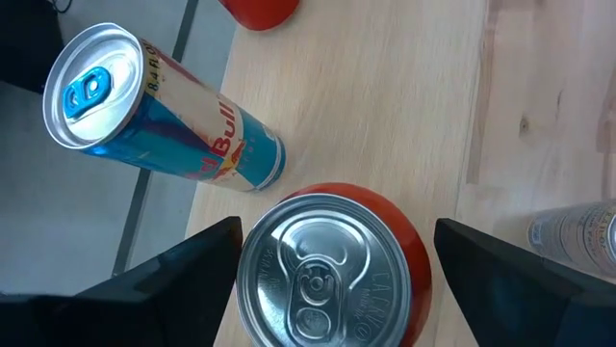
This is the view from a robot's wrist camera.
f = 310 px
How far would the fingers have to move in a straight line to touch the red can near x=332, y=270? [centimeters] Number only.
2.3
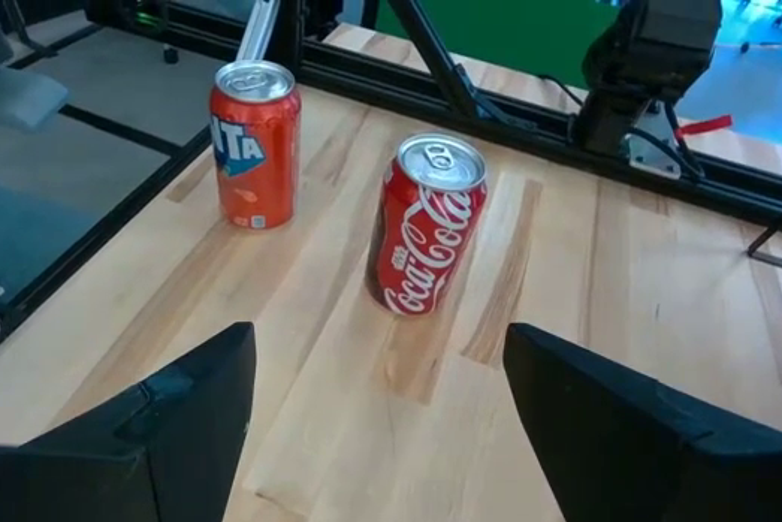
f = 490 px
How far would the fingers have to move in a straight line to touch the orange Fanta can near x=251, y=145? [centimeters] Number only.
26.4
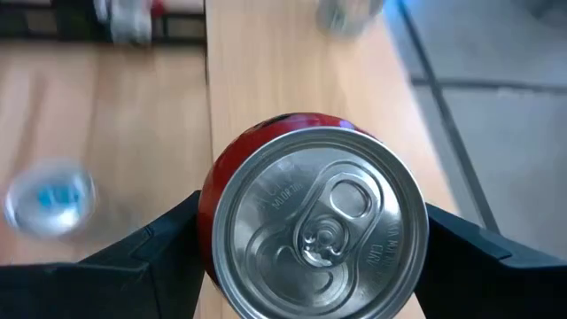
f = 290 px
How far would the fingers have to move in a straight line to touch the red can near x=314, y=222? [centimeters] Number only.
3.4
